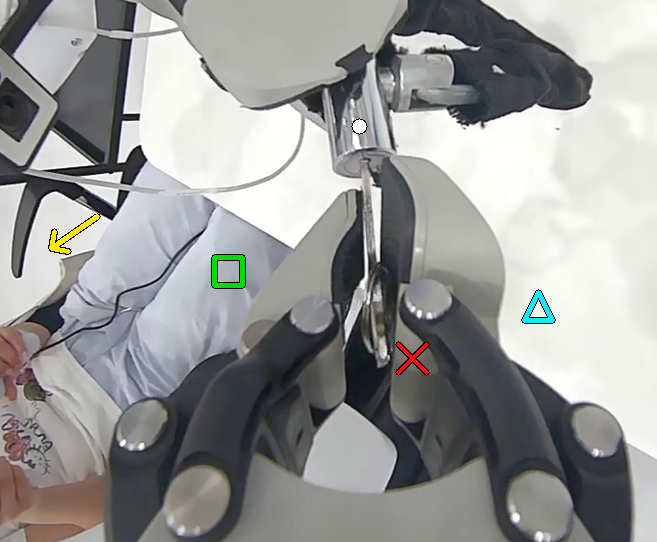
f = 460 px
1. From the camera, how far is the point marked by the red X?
86 millimeters from the camera.
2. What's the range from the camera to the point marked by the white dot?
It's 120 millimeters away.
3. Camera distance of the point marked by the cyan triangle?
Roughly 406 millimeters from the viewpoint.
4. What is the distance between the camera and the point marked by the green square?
Maybe 760 millimeters.
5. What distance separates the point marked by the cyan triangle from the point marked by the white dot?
About 347 millimeters.
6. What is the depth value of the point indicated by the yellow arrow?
Roughly 2283 millimeters.
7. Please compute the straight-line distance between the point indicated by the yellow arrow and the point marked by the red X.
Estimated: 2564 millimeters.
